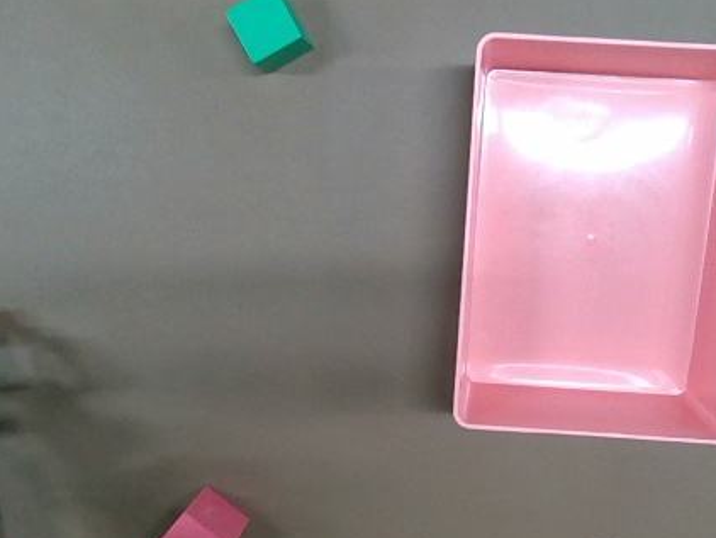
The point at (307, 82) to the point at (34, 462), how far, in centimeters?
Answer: 50.2 centimeters.
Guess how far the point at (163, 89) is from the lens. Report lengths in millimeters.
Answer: 656 millimeters.
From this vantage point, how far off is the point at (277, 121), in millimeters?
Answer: 643 millimeters.
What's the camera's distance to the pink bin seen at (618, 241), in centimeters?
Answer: 60.4 centimeters.
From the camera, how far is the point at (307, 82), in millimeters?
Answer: 632 millimeters.
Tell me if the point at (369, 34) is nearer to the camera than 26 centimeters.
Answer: Nope.
